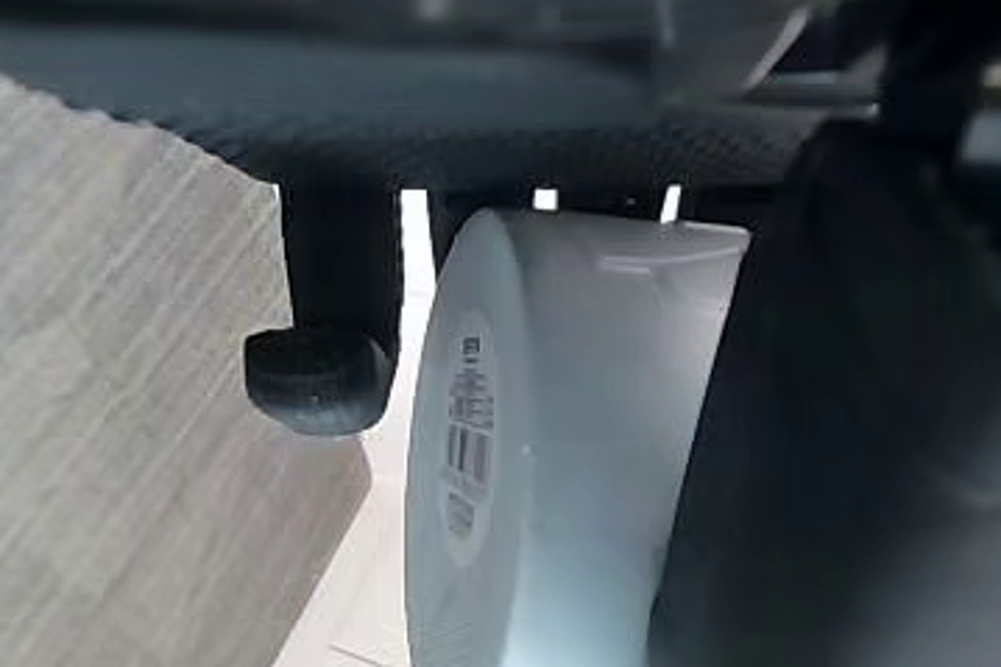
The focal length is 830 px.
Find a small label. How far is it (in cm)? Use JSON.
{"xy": [467, 459], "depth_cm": 9.9}
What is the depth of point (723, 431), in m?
0.06
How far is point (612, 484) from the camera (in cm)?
8.1
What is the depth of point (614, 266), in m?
0.09
